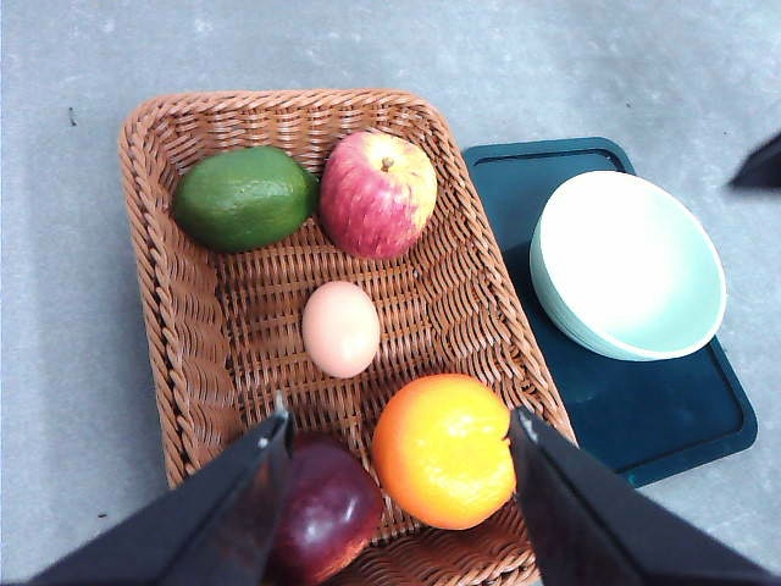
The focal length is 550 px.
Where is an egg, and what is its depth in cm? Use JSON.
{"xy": [339, 327], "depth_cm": 30.6}
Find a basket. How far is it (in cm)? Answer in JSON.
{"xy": [160, 307], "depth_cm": 26.9}
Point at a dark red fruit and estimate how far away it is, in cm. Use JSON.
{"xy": [320, 510], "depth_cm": 24.5}
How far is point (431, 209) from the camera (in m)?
0.336
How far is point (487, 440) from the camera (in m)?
0.278
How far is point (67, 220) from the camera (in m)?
0.340
